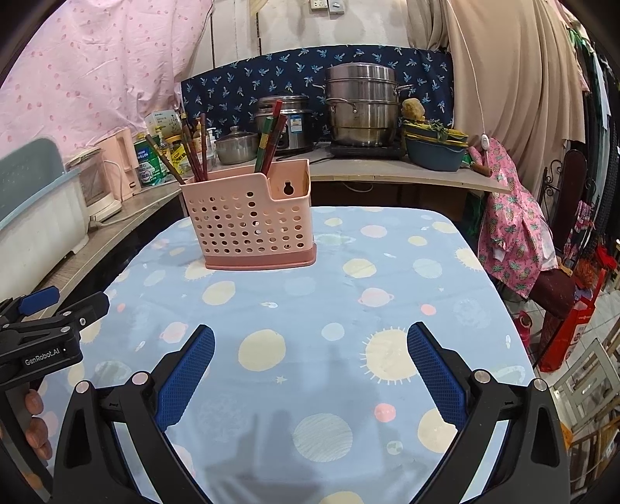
In camera coordinates, pixel (x=279, y=145) has a depth of 0.882 m.
The camera is separated from pixel (x=336, y=379) by 0.207 m.
In camera coordinates, pixel (x=206, y=127) has a depth of 1.136 m.
The real-world distance between pixel (x=279, y=145) and pixel (x=183, y=190) is approximately 0.685 m.
